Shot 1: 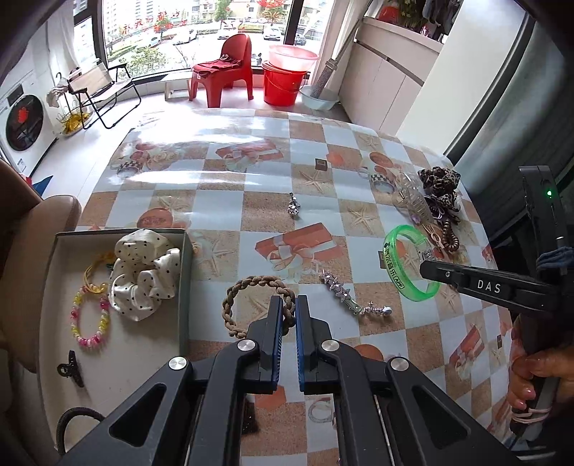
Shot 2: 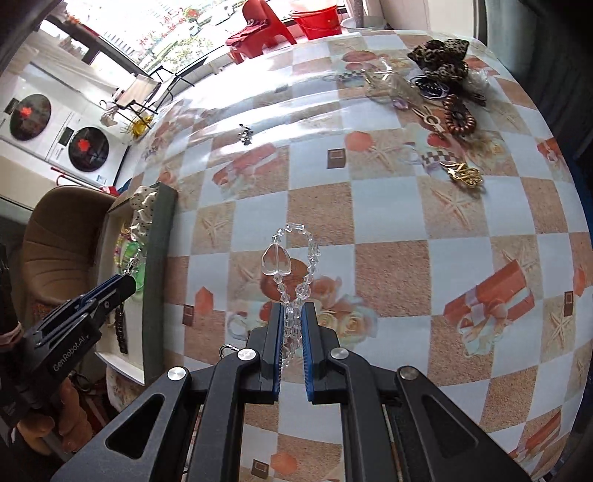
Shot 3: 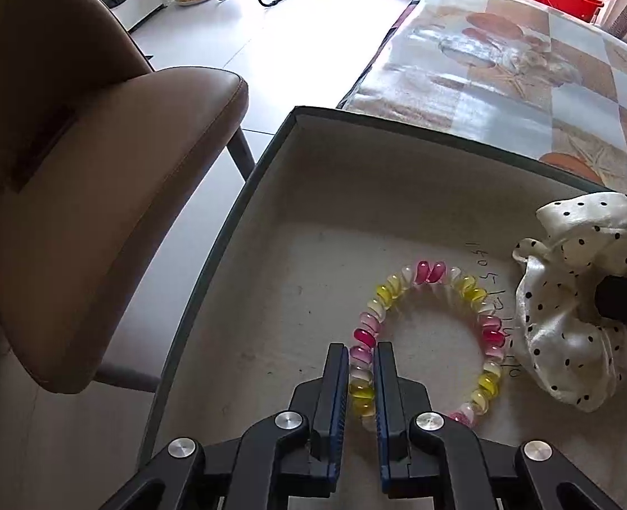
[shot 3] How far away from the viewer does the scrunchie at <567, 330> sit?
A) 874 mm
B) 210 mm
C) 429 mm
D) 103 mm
D
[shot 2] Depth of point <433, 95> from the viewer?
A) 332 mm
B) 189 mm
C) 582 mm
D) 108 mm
B
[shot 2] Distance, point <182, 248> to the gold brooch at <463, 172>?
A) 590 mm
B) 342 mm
B
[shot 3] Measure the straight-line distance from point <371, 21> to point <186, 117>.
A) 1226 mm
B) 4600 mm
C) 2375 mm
A
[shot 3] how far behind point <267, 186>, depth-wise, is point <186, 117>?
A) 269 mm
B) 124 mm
A
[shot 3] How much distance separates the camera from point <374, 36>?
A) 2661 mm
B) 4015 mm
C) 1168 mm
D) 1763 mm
C
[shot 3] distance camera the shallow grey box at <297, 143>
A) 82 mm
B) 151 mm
B
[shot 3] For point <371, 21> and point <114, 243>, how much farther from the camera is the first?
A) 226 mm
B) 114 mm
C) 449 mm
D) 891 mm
D
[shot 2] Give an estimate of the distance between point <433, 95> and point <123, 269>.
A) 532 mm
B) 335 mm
A
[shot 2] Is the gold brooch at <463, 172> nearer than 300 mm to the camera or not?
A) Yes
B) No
A
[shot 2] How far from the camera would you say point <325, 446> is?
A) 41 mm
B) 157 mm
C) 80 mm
B
